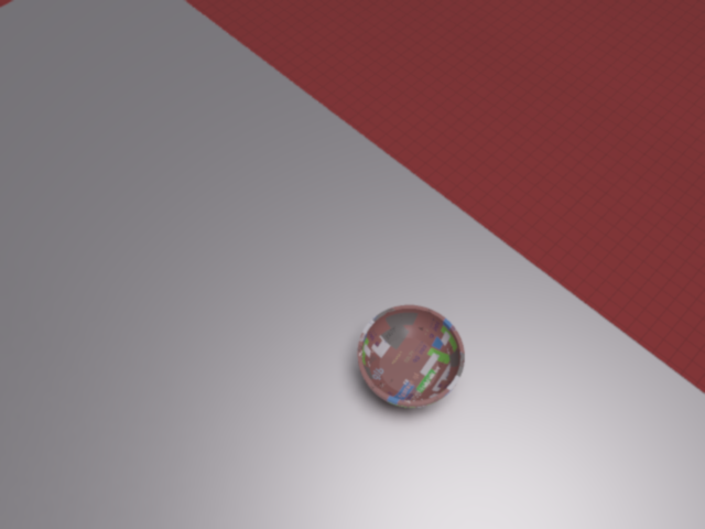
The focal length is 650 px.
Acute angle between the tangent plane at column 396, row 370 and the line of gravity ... 90°
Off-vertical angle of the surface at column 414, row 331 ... 48°
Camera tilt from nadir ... 30°
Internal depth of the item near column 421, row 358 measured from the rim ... 0.03 m
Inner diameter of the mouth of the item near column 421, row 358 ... 0.08 m
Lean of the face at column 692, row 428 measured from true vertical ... 90°
